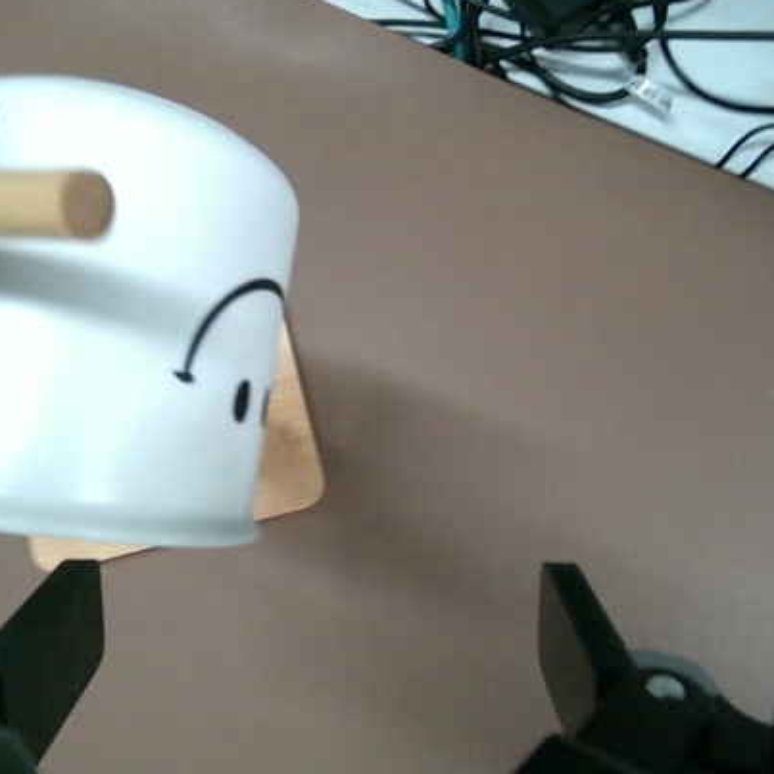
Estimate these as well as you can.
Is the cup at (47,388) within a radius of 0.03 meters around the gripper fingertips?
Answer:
No
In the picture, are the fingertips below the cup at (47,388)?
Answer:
Yes
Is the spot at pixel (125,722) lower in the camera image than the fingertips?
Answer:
Yes
